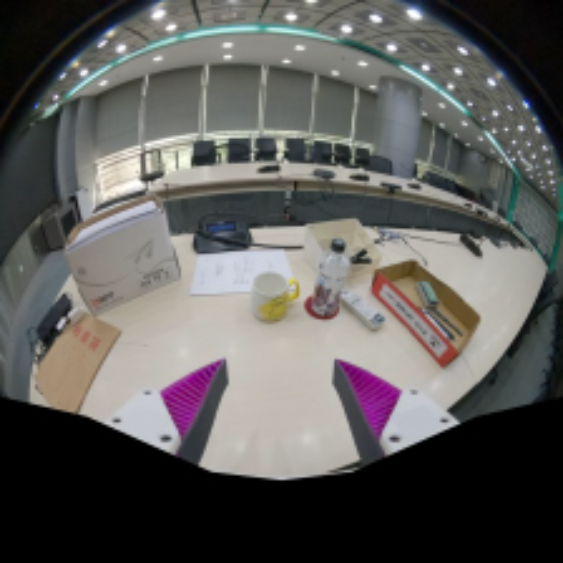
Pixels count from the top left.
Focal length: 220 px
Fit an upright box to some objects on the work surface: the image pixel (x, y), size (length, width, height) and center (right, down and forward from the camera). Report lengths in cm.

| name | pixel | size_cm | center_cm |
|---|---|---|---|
| white mug | [272, 292] | [16.4, 9.8, 8.7] | [-1.2, 2.0, 54.3] |

